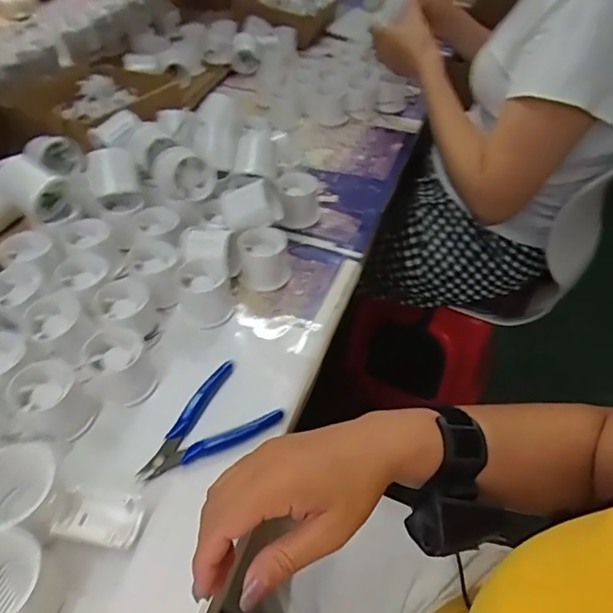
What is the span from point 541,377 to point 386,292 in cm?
97.4

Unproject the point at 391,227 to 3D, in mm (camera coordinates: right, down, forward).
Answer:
(149, -139, 831)

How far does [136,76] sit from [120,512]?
689mm

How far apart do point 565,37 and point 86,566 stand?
0.780m

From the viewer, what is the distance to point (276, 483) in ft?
0.866

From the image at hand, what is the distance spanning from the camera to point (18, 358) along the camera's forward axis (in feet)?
1.375

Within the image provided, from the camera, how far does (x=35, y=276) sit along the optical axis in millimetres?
474

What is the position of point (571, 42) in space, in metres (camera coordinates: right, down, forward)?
(0.360, -0.358, 0.645)

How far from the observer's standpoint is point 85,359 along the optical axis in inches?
16.19

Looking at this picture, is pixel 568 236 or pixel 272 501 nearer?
pixel 272 501

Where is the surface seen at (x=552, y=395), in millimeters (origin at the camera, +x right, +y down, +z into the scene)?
(829, 301, 1601)

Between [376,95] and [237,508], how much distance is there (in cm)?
74.4

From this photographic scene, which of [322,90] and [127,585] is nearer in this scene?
[127,585]

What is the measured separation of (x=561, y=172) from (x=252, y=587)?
2.160 feet

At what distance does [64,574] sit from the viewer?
1.078ft

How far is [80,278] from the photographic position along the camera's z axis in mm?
490

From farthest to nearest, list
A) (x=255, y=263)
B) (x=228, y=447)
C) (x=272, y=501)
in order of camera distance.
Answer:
(x=255, y=263) → (x=228, y=447) → (x=272, y=501)

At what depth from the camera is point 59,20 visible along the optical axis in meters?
0.979

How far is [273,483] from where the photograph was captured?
26.4cm

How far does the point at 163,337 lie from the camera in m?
0.485

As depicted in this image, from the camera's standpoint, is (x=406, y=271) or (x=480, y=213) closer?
(x=480, y=213)

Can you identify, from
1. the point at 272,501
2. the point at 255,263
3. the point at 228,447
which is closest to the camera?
the point at 272,501

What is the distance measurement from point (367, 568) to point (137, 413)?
0.283 m
